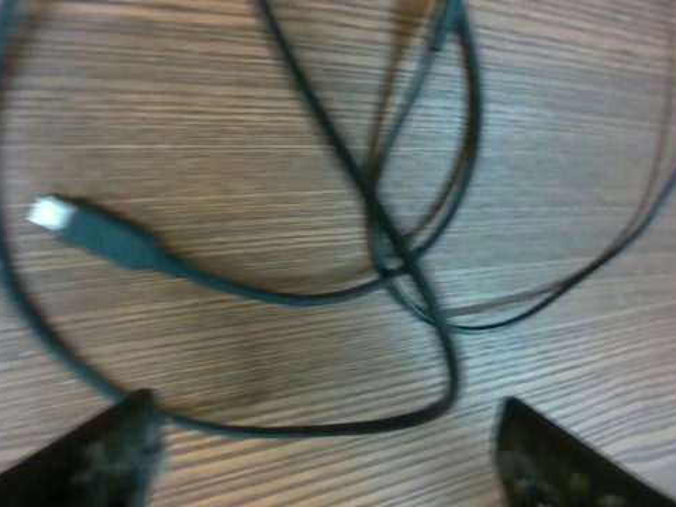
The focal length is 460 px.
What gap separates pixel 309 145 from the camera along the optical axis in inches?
5.66

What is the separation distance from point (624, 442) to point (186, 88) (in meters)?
0.341

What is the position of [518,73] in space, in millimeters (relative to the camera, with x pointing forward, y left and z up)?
(167, -66, 66)

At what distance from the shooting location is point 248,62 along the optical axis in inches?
5.04

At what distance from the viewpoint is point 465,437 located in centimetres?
23.0

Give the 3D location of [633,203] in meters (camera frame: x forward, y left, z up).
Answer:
(0.220, -0.142, 0.024)

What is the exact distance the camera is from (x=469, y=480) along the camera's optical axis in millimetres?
246

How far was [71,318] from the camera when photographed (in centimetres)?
13.2

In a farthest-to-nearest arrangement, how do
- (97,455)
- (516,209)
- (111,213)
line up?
(516,209)
(111,213)
(97,455)

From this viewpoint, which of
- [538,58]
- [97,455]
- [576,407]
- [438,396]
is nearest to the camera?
[97,455]

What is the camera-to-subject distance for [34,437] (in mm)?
140

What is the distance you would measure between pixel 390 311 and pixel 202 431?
0.083 m

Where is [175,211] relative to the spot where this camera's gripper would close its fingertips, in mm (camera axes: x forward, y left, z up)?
(39, 46, 46)

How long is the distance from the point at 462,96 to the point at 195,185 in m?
0.096

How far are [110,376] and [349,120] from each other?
0.111 metres

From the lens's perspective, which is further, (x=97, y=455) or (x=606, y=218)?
(x=606, y=218)

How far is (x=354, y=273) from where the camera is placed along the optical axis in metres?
0.168

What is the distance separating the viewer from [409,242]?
172 mm

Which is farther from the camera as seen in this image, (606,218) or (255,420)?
(606,218)

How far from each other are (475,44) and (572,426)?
22.7cm

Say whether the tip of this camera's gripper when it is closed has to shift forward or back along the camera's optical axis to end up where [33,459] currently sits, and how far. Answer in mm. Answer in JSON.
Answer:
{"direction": "back", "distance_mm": 33}

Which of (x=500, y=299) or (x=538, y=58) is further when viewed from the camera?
(x=500, y=299)

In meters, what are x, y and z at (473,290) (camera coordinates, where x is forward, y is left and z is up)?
(0.196, -0.058, -0.016)

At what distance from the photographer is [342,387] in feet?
0.606

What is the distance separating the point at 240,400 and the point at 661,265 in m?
0.232

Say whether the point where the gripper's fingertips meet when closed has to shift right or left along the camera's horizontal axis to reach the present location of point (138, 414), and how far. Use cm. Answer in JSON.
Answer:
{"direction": "left", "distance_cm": 3.5}

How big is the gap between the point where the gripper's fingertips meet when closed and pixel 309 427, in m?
0.097
